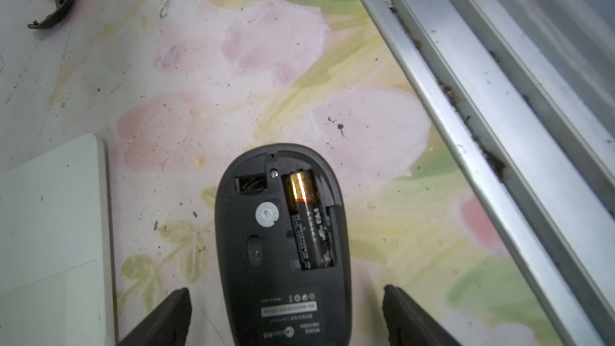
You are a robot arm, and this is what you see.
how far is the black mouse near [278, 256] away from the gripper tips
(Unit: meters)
0.017m

